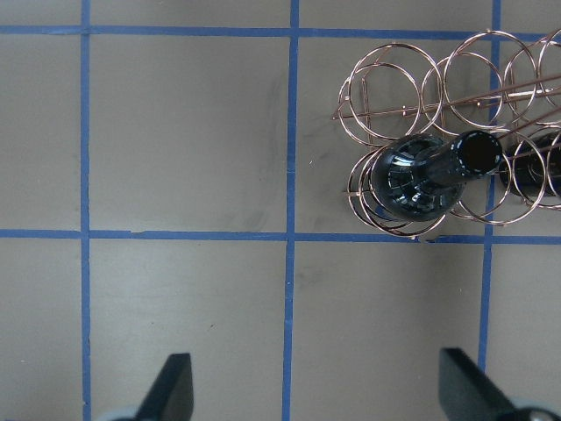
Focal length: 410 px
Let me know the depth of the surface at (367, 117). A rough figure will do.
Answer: 19in.
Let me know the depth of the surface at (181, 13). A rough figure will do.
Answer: 18in.
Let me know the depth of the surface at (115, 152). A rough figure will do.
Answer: 19in.
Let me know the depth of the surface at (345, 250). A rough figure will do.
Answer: 19in.
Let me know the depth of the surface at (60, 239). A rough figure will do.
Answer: 19in.
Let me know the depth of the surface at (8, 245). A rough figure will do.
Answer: 19in.
